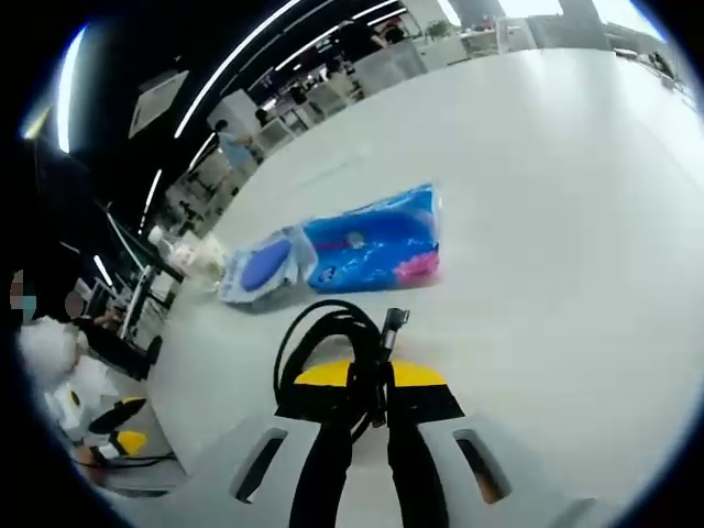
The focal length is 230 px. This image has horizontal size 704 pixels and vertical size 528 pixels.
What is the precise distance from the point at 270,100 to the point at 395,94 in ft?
10.734

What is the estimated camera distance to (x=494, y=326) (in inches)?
4.83

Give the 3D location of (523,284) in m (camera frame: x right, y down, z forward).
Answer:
(0.103, 0.018, 0.126)

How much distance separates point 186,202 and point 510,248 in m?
5.585

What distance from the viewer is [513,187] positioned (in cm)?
17.4

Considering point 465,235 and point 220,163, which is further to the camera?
point 220,163

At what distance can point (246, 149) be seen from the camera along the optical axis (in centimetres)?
304.5

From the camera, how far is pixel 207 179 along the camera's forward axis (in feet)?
13.064

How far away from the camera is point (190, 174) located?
3.798m

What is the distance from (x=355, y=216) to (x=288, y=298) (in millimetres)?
119

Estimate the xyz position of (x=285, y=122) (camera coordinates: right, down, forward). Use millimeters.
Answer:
(-1084, -1824, 2647)

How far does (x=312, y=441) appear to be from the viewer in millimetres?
51

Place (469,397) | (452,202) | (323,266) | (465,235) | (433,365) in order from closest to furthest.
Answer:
1. (469,397)
2. (433,365)
3. (465,235)
4. (452,202)
5. (323,266)

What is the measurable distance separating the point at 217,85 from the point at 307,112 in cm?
256.0

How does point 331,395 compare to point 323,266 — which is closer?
point 331,395

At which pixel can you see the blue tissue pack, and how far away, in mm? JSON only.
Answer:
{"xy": [369, 244], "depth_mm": 217}

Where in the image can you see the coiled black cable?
(330, 341)

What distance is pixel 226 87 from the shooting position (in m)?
3.321

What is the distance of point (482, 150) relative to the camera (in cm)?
22.6
